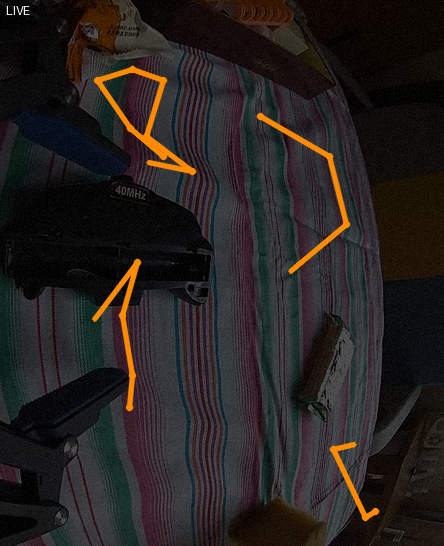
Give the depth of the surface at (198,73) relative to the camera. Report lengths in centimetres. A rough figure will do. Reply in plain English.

The camera is 19 centimetres from the surface at (198,73).

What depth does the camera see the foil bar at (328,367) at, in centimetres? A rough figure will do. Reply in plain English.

Close to 24 centimetres.

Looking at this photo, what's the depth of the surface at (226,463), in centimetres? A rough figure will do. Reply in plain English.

17 centimetres or so.

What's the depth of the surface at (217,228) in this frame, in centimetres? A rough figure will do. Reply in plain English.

Maybe 19 centimetres.

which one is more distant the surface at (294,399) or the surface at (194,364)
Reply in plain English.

The surface at (294,399).

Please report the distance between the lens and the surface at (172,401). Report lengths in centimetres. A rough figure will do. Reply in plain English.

Its depth is about 15 centimetres.

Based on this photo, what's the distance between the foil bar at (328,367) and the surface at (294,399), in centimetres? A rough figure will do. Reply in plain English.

roughly 5 centimetres

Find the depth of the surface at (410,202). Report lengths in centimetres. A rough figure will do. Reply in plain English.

80 centimetres from the camera.

